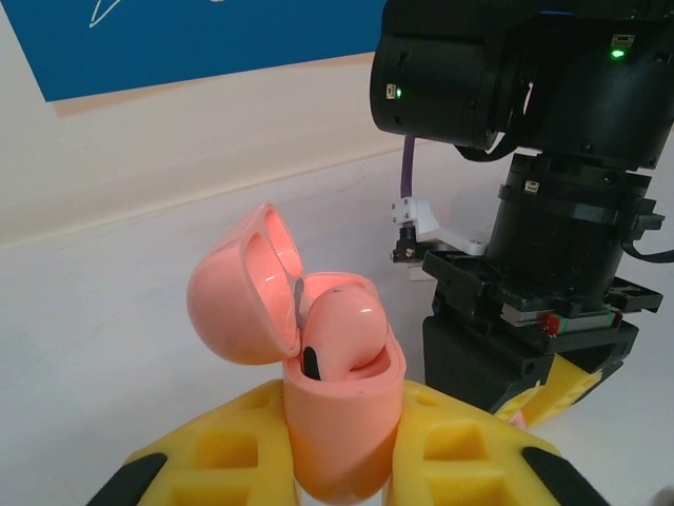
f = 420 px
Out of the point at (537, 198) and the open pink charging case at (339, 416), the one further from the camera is the point at (537, 198).
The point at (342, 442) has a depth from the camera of 6cm.
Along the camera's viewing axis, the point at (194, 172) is 50cm out.
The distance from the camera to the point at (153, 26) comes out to 41cm.
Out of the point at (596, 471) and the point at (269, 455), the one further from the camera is the point at (596, 471).
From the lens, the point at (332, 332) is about 7cm away.
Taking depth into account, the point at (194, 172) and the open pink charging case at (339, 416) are 49cm apart.
